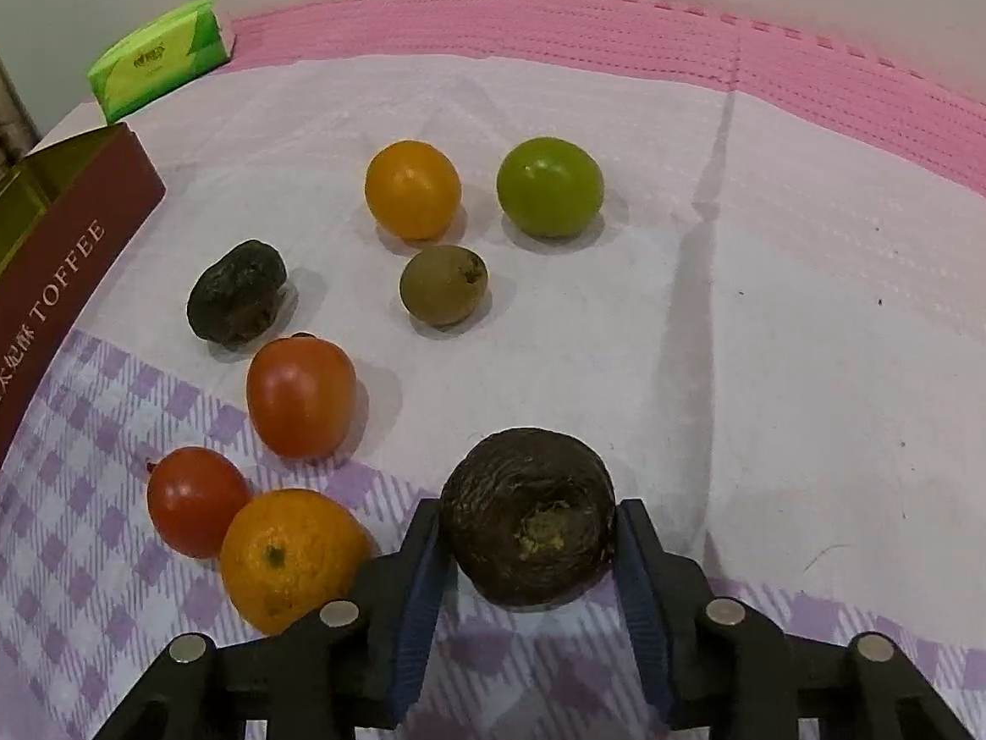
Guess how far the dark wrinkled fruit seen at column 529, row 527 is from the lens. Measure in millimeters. It's about 108 millimeters away.
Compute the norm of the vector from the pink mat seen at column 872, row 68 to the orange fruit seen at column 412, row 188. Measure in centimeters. Roughly 34.5 centimeters.
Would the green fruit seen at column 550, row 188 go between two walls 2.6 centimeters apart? no
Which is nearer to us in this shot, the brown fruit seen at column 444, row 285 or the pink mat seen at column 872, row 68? The brown fruit, by the look of it.
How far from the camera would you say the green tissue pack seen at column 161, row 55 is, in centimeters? Close to 29.8 centimeters.
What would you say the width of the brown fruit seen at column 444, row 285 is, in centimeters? Somewhere near 2.7 centimeters.
